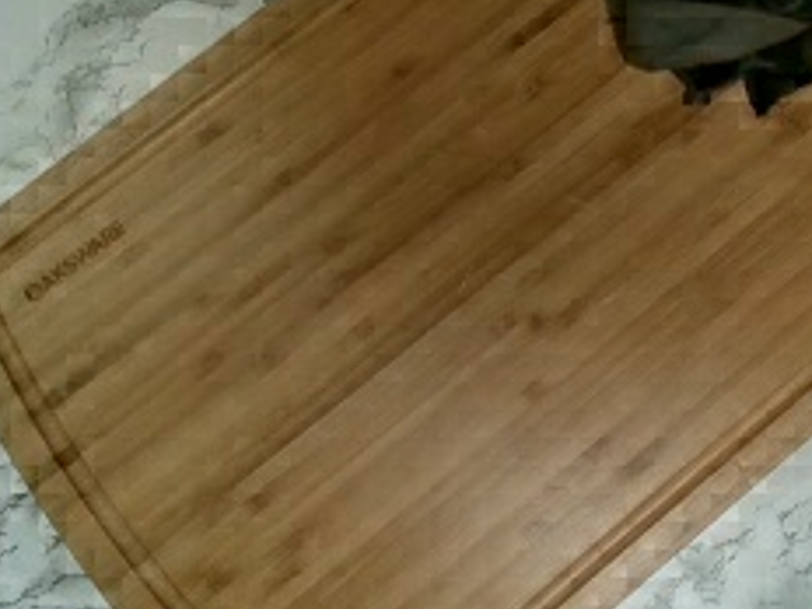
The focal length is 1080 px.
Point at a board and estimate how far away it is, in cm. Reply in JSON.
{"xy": [488, 351], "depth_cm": 45.3}
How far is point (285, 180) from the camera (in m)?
0.467
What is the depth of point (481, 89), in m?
0.473
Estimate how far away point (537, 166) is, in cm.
46.7
